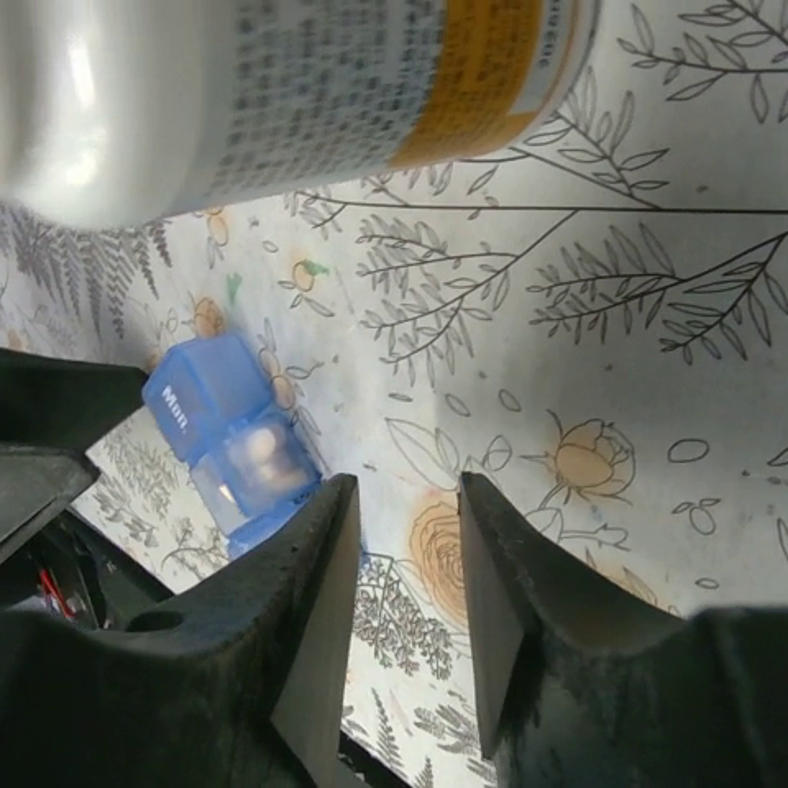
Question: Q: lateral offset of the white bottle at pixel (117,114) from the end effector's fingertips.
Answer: Left by 2.7 cm.

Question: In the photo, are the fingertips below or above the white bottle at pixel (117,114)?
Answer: Below.

